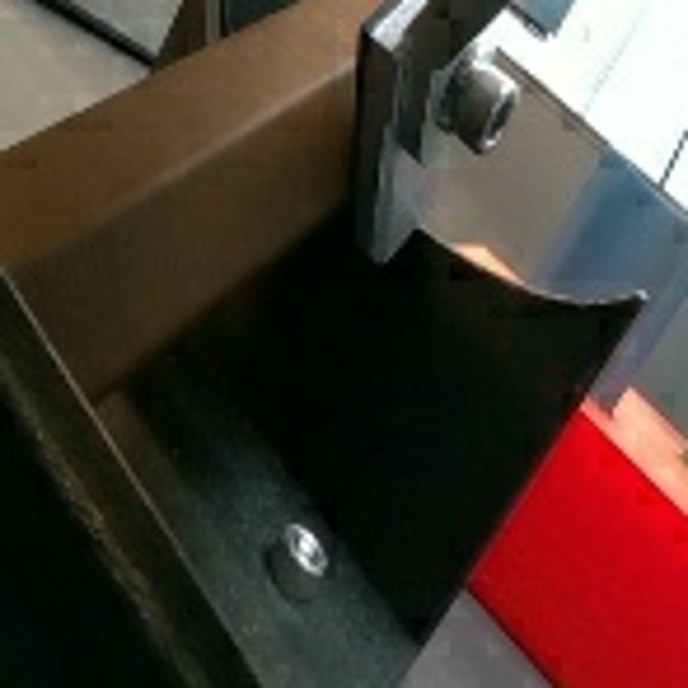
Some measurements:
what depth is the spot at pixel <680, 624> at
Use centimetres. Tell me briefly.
From where the picture was taken, the spot at pixel <680, 624> is about 19.9 cm away.
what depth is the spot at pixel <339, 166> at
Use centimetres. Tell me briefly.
From where the picture was taken, the spot at pixel <339, 166> is about 13.0 cm away.
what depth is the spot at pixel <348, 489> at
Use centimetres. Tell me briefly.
From where the picture was taken, the spot at pixel <348, 489> is about 15.9 cm away.
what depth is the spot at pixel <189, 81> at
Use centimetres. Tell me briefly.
From where the picture was taken, the spot at pixel <189, 81> is about 11.3 cm away.
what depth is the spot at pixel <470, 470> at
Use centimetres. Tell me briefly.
From where the picture was taken, the spot at pixel <470, 470> is about 14.9 cm away.
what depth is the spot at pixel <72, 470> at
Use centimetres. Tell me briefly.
From where the picture was taken, the spot at pixel <72, 470> is about 6.4 cm away.
